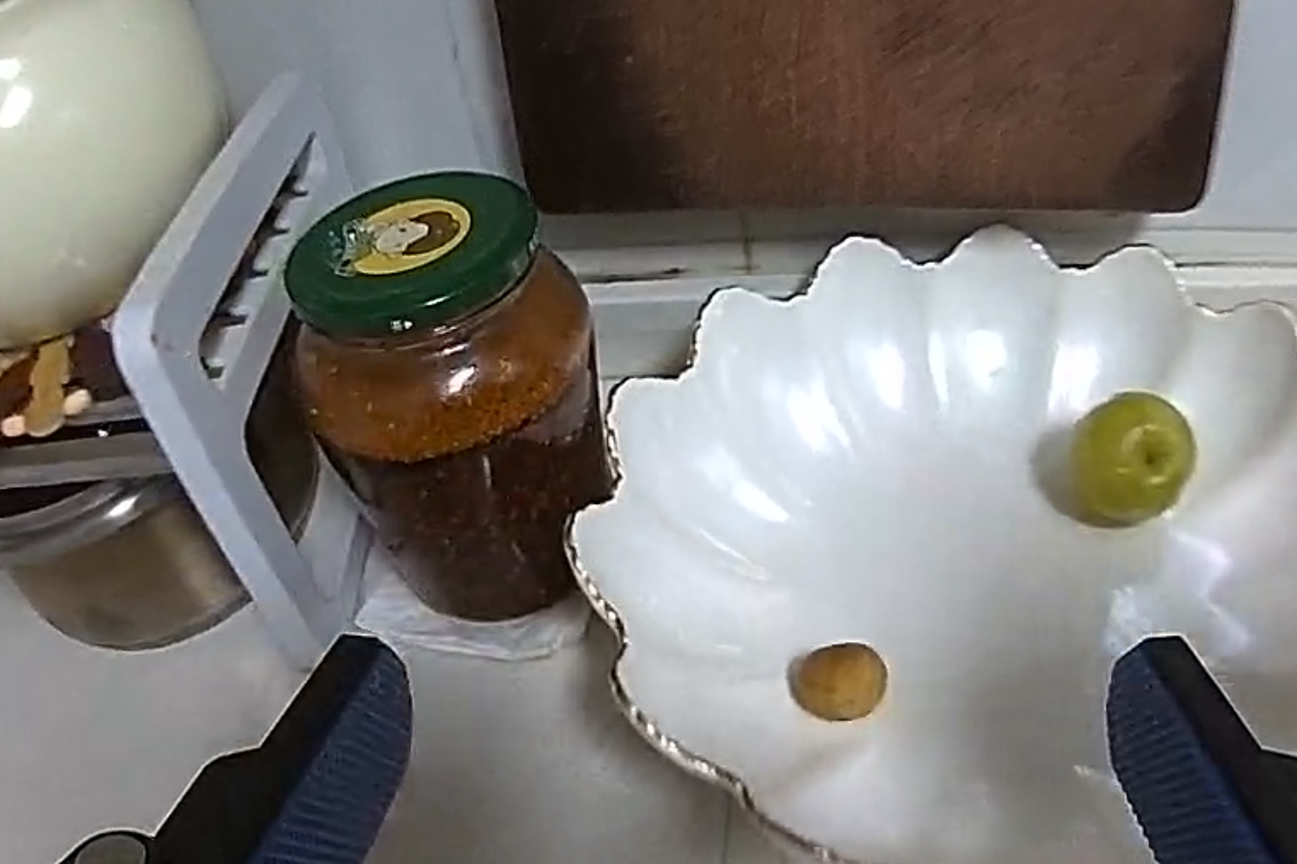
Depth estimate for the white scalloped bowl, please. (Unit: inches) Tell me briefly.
Maybe 15.9 inches.
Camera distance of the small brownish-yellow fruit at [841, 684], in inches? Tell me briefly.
About 12.3 inches.
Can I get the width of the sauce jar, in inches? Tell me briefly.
I'd say 3.7 inches.
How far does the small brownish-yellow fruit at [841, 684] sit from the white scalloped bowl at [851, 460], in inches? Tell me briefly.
Roughly 4.3 inches.
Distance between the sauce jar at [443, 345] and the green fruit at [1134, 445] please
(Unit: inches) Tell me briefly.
The distance is about 9.2 inches.
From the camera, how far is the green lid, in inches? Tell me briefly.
It's 12.0 inches away.
